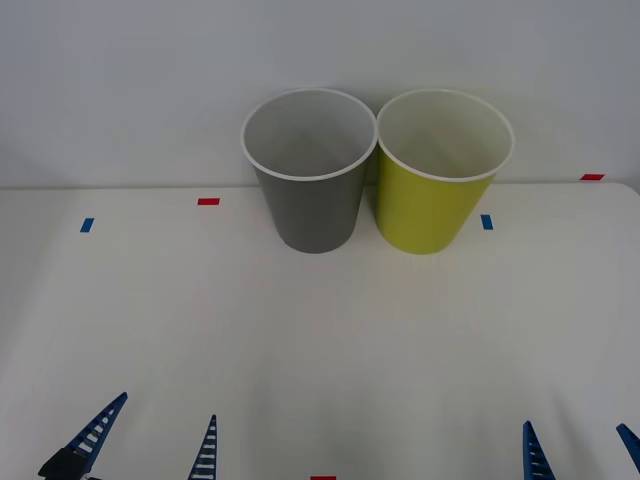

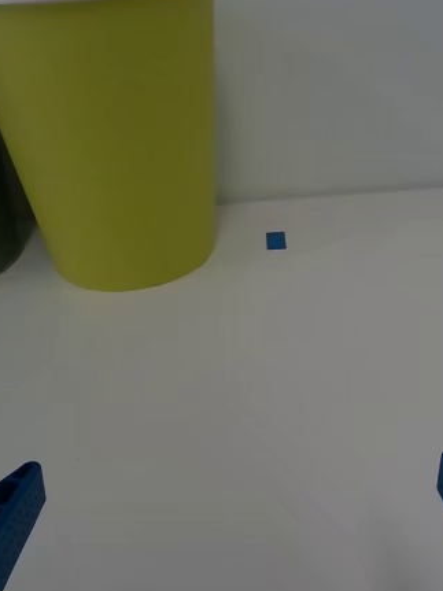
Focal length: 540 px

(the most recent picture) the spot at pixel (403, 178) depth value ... 60.0 centimeters
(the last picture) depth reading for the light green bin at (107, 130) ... 39.7 centimeters
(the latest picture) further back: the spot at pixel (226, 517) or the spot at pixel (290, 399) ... the spot at pixel (290, 399)
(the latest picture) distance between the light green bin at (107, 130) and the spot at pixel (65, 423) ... 20.8 centimeters
